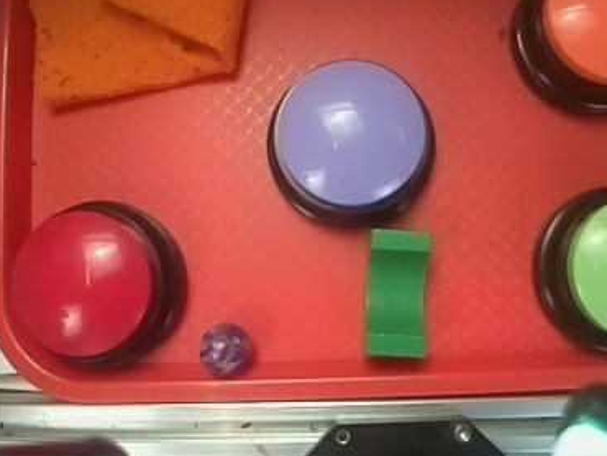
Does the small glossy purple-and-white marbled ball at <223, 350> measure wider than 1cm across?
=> Yes
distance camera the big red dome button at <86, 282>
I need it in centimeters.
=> 24.8
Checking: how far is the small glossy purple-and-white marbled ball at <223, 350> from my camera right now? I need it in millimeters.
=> 260
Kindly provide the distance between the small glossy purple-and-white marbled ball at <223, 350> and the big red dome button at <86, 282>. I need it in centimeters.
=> 7.1
